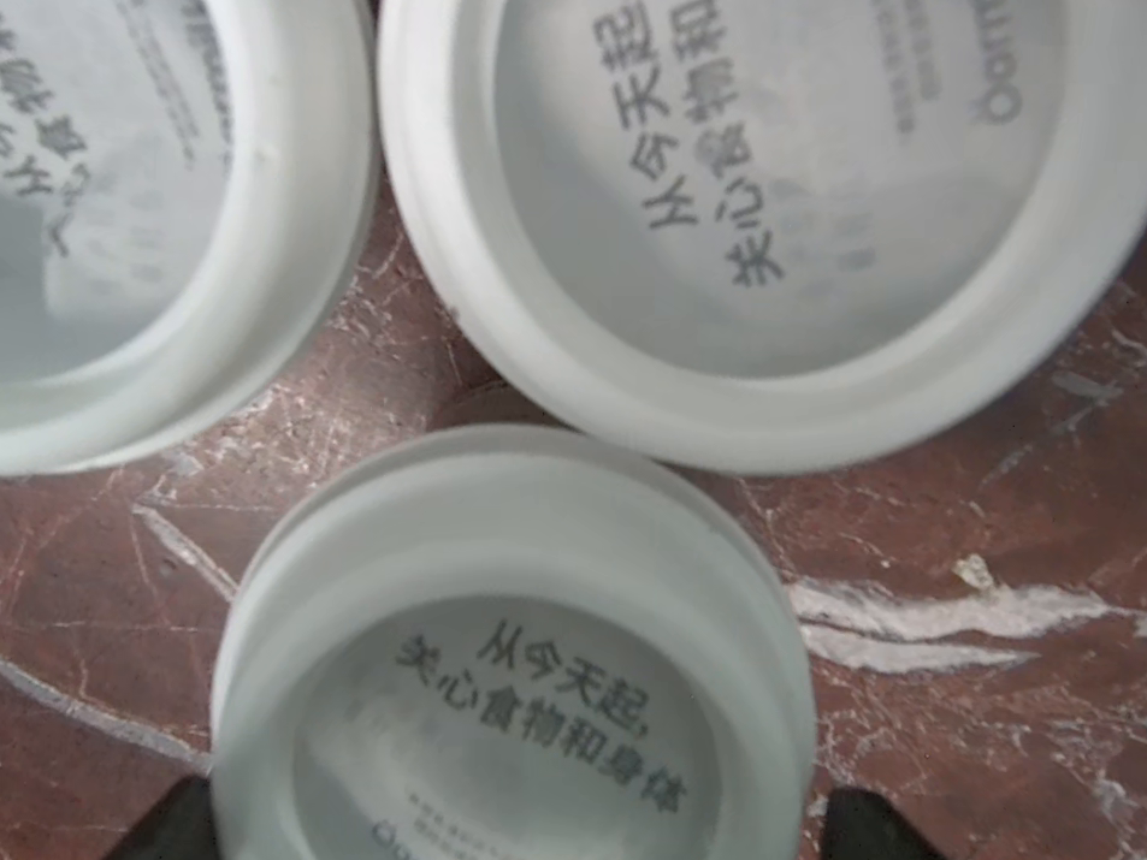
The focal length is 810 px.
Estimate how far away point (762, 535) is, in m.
0.164
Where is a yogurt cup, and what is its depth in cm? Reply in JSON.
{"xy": [510, 691], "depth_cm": 9.6}
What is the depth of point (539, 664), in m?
0.095
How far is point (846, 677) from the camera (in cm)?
17.1
